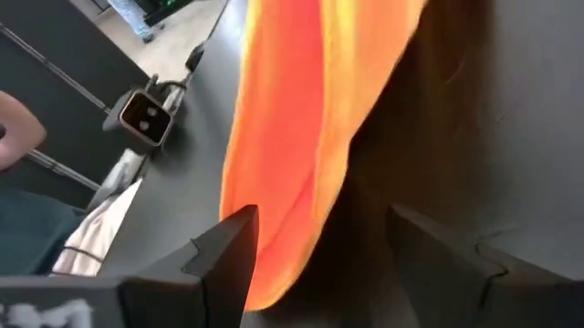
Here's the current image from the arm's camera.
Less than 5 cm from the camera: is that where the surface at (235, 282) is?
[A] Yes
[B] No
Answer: B
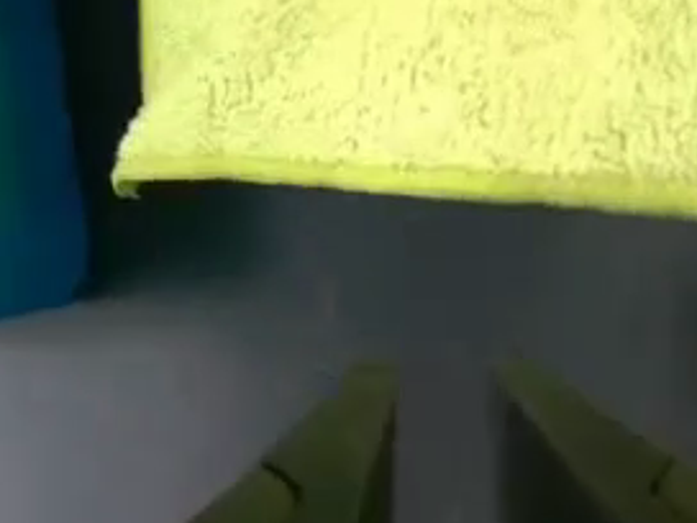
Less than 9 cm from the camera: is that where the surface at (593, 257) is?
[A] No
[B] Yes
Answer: A
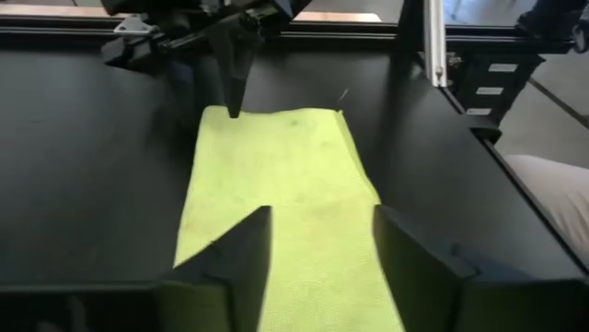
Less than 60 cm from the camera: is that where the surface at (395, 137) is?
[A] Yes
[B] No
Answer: A
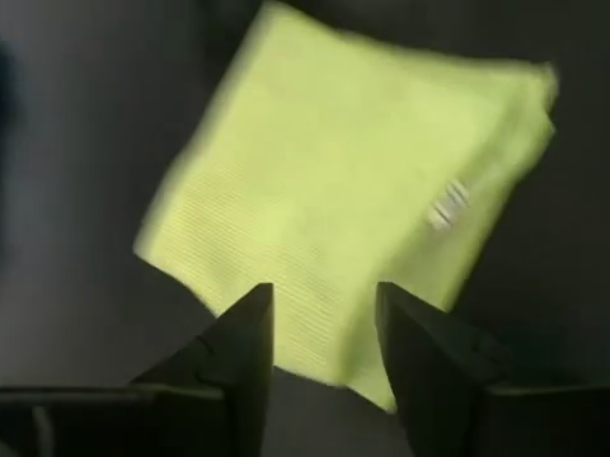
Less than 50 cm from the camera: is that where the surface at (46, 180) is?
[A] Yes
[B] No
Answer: A
